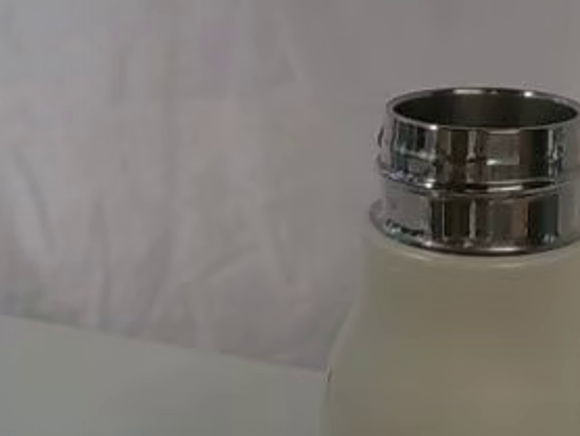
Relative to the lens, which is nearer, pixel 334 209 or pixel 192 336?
pixel 334 209

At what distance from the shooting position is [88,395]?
49.7 cm

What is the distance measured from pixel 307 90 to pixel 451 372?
39.4 centimetres

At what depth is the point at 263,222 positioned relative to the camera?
1.861 feet

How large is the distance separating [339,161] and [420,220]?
38.4 centimetres

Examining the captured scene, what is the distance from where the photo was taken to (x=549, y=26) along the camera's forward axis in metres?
0.437

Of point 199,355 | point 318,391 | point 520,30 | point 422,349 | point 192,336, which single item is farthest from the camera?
point 192,336

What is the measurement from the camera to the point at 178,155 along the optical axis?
22.90 inches

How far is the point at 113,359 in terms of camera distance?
536 mm

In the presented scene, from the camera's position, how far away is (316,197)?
1.779 ft

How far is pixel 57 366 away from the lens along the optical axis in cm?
53.3

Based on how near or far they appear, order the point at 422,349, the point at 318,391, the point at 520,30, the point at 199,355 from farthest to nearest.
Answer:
the point at 199,355, the point at 318,391, the point at 520,30, the point at 422,349

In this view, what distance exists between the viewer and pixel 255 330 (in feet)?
1.974

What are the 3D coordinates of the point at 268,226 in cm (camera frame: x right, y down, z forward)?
(-1.3, 0.6, 56.8)

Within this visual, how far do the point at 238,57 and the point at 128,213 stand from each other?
6.04 inches

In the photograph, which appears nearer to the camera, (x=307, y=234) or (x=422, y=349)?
(x=422, y=349)

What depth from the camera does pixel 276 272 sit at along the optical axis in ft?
1.893

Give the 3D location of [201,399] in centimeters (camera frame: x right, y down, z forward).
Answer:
(-5.0, 10.5, 48.4)

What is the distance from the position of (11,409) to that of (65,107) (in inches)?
8.76

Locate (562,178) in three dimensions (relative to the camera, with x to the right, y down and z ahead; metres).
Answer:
(0.049, -0.007, 0.142)

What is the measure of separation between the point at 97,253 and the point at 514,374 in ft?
1.759

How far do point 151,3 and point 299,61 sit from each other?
108 millimetres

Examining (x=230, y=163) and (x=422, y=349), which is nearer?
(x=422, y=349)
